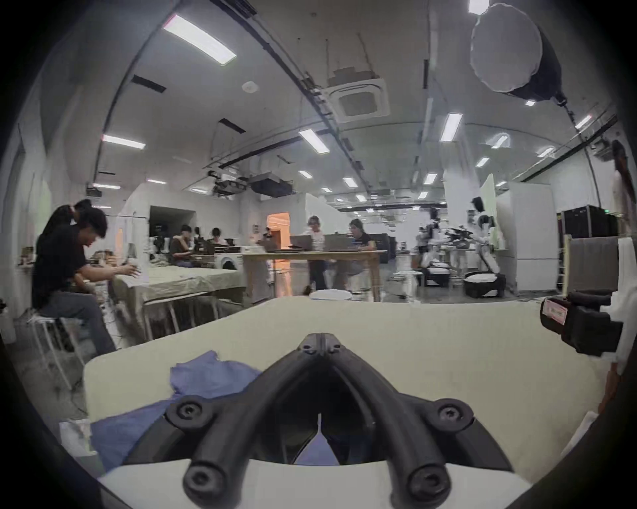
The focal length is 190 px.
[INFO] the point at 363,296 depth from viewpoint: 2.93 m
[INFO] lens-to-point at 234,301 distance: 1.95 m
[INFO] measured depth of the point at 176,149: 5.39 m
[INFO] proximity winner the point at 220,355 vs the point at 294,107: The point at 220,355
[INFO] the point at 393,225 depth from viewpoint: 8.03 m
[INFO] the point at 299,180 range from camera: 8.84 m
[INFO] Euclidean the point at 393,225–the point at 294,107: 6.22 m
